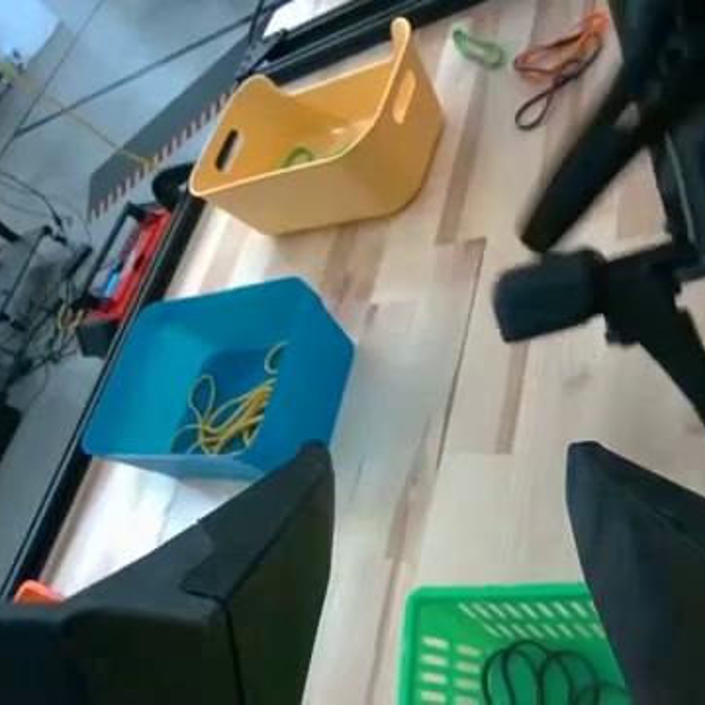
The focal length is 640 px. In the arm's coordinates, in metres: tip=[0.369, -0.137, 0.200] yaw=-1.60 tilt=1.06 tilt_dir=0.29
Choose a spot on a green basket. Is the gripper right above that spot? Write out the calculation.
Green basket: pixel (465, 619)
Going straight down, the gripper lands at: (669, 666)
Offset right in the picture ≈ -0.077 m
Offset up in the picture ≈ 0.021 m
Picture right, in the arm's axes = (cos(yaw), sin(yaw)) = (cos(-1.60), sin(-1.60)) = (-0.029, -1.000)
Picture up, in the arm's axes = (-sin(yaw), cos(yaw)) = (1.000, -0.029)
Move = offset right · picture right + offset up · picture up = -0.077 · (-0.029, -1.000) + 0.021 · (1.000, -0.029) = (0.023, 0.076) m
Goal = tip + move = (0.369, -0.137) + (0.023, 0.076) = (0.392, -0.061) m
Length of the move = √(0.023² + 0.076²) = 0.079 m
Lined up (within 0.02 m)? 0.079 ≥ 0.02, so no
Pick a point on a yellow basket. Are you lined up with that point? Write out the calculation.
Yellow basket: pixel (322, 169)
Going straight down, the gripper lands at: (669, 666)
Offset right in the picture ≈ -0.144 m
Offset up in the picture ≈ 0.319 m
Picture right, in the arm's axes = (cos(yaw), sin(yaw)) = (cos(-1.60), sin(-1.60)) = (-0.029, -1.000)
Picture up, in the arm's axes = (-sin(yaw), cos(yaw)) = (1.000, -0.029)
Move = offset right · picture right + offset up · picture up = -0.144 · (-0.029, -1.000) + 0.319 · (1.000, -0.029) = (0.323, 0.135) m
Goal = tip + move = (0.369, -0.137) + (0.323, 0.135) = (0.692, -0.002) m
Length of the move = √(0.323² + 0.135²) = 0.350 m
Lined up (within 0.02 m)? 0.350 ≥ 0.02, so no
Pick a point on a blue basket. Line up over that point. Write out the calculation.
Blue basket: pixel (208, 333)
Going straight down, the gripper lands at: (669, 666)
Offset right in the picture ≈ -0.290 m
Offset up in the picture ≈ 0.267 m
Picture right, in the arm's axes = (cos(yaw), sin(yaw)) = (cos(-1.60), sin(-1.60)) = (-0.029, -1.000)
Picture up, in the arm's axes = (-sin(yaw), cos(yaw)) = (1.000, -0.029)
Move = offset right · picture right + offset up · picture up = -0.290 · (-0.029, -1.000) + 0.267 · (1.000, -0.029) = (0.275, 0.282) m
Goal = tip + move = (0.369, -0.137) + (0.275, 0.282) = (0.644, 0.145) m
Length of the move = √(0.275² + 0.282²) = 0.394 m
Lined up to begin with (within 0.02 m)? 0.394 ≥ 0.02, so no
